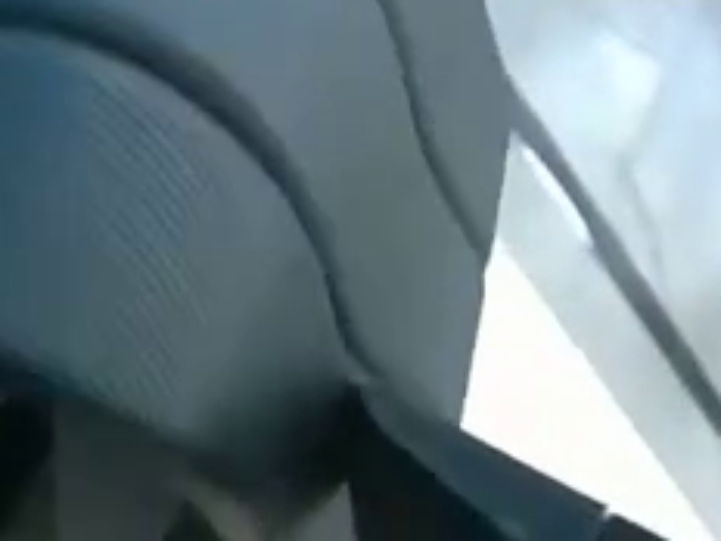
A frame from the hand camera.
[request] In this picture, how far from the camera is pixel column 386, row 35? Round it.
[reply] 0.12 metres
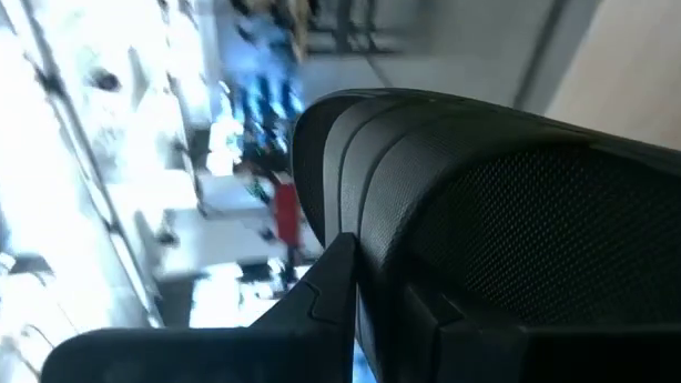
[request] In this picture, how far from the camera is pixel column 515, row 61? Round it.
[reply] 1.95 metres
